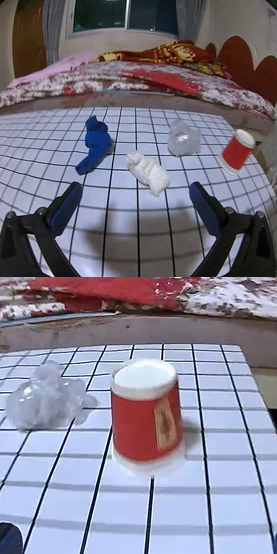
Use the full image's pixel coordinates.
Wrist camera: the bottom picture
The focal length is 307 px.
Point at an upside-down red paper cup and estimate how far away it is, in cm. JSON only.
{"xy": [147, 418], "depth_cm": 23.2}
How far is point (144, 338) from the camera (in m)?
0.53
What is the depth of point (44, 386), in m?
0.30
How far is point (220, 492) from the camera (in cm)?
24.2
